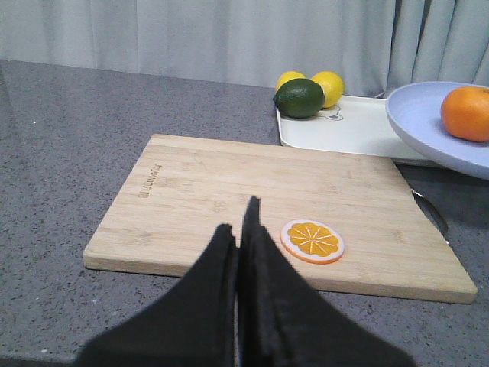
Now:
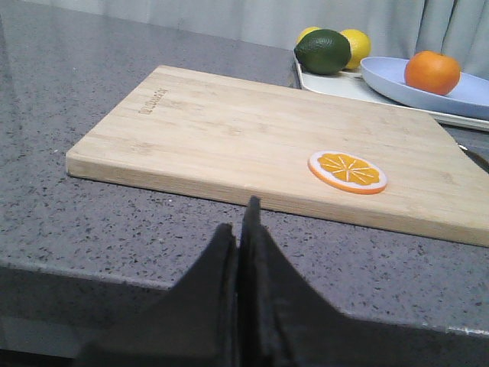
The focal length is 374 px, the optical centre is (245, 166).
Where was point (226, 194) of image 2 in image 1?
hidden
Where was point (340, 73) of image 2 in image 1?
[317, 114]
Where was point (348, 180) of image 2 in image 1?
[311, 251]
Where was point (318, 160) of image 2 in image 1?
[288, 232]
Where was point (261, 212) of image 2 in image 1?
hidden
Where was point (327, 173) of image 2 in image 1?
[294, 247]
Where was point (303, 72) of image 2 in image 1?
[283, 118]
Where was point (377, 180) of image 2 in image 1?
[336, 249]
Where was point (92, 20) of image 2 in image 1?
[88, 77]
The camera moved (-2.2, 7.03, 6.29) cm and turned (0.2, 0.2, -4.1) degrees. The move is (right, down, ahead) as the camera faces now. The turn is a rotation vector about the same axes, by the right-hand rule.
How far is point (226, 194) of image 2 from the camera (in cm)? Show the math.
Same point in image 1: hidden, so can't triangulate
Depth ≈ 25.1 cm
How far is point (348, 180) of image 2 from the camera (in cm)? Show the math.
Same point in image 1: (311, 251)
Lens distortion: small
Without the rotation = (311, 251) rotated by (-0.2, -0.2, 4.1) degrees = (303, 257)
Disparity in y = 257 - 180 = 77 px
Pixels from centre = 257 - 166 = 91 px
Depth = (focal length · move down - pixels from centre · move ahead) / disparity = (374 · 7.03 - 91 · 6.29) / 77 = (2629.22 - 572.39) / 77 = 2056.83 / 77 = 26.7 cm
